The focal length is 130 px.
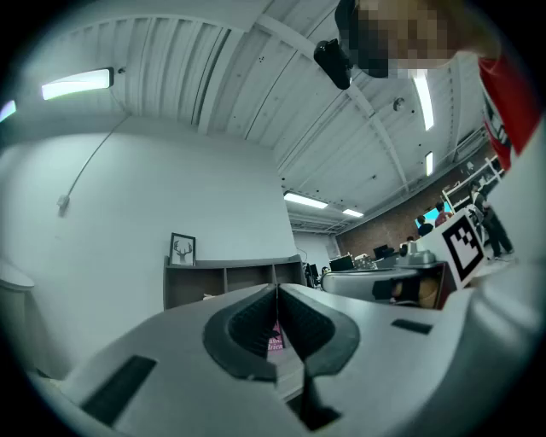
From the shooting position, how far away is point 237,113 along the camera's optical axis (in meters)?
1.234

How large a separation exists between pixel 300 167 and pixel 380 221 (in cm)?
432.6

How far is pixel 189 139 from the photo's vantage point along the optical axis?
1068mm

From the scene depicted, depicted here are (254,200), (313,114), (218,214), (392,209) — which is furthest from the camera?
(392,209)

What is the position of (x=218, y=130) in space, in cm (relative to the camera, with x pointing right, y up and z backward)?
(-68.5, 110.6, -135.7)

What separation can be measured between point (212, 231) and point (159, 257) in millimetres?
379

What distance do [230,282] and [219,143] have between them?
1379 mm

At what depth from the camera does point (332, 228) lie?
4.774m

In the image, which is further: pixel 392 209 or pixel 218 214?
pixel 392 209

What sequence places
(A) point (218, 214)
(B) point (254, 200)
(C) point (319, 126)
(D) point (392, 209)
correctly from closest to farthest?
(A) point (218, 214)
(B) point (254, 200)
(C) point (319, 126)
(D) point (392, 209)

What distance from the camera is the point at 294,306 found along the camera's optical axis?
0.081 meters

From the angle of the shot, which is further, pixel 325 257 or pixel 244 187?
pixel 325 257

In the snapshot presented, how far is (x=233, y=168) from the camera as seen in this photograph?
3.918 feet

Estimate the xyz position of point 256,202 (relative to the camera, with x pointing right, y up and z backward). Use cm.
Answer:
(-15.7, 14.3, -115.9)

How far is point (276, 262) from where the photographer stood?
0.858m

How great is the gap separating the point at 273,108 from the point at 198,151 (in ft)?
3.232

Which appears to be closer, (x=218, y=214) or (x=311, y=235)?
(x=218, y=214)

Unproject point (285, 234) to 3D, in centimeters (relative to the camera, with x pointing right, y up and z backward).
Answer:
(10.8, -14.7, -117.3)

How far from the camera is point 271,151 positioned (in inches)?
67.42

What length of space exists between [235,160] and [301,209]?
8.099ft

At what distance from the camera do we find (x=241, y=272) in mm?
812

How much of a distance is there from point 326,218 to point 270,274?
3.793m

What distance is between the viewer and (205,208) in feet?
2.887
